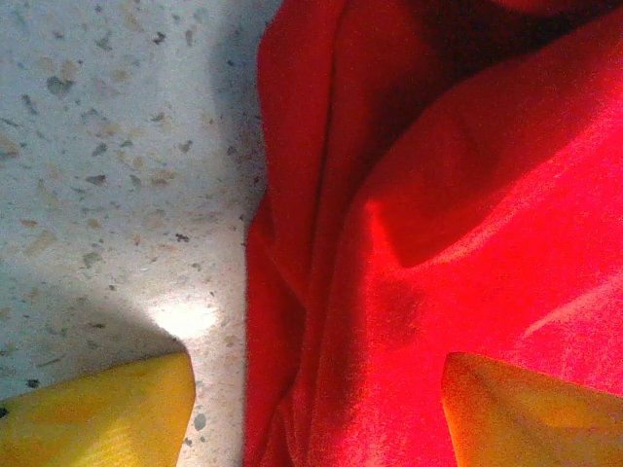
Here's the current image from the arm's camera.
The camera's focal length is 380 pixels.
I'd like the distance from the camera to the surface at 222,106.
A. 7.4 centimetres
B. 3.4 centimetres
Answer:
A. 7.4 centimetres
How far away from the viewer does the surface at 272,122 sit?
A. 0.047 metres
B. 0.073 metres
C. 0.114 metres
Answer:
B. 0.073 metres
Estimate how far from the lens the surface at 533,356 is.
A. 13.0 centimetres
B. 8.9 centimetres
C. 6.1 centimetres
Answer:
A. 13.0 centimetres
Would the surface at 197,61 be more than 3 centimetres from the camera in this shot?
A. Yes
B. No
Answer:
A. Yes
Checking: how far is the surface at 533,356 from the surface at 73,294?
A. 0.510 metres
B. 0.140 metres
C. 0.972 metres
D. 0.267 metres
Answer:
B. 0.140 metres
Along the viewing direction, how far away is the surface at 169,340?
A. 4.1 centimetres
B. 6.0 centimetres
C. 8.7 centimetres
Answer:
C. 8.7 centimetres
